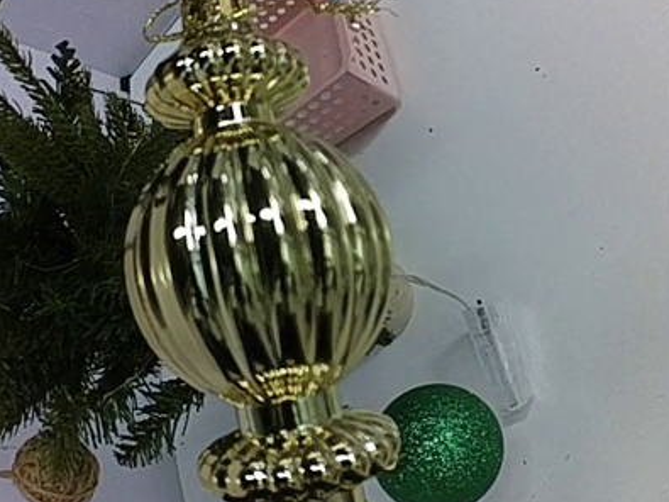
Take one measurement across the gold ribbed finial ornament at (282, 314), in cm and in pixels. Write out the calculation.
Actual span ≈ 3.4 cm
Edges: (141, 326), (385, 306)
Span in the image = √((385 − 141)² + (326 − 306)²) = 245 px
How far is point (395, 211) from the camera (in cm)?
49.5
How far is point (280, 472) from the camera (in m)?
0.069
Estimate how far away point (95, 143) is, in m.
0.248
